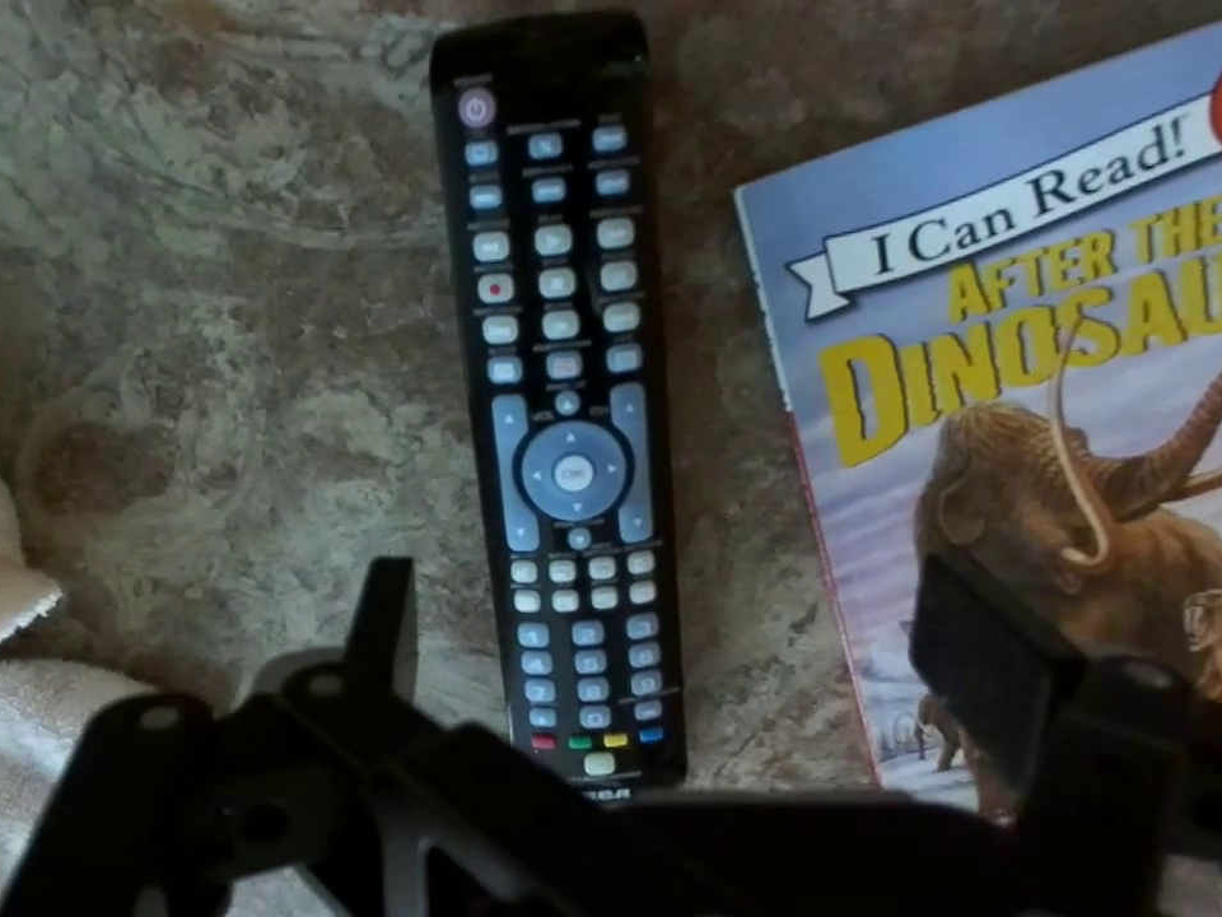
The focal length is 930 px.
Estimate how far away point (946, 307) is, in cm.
22.9
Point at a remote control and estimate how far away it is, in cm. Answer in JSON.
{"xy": [537, 78], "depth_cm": 19.6}
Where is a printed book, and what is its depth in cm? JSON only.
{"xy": [1030, 263], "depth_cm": 22.5}
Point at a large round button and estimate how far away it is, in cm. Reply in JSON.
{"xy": [572, 469], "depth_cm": 22.2}
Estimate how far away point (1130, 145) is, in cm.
21.5
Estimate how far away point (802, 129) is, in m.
0.221
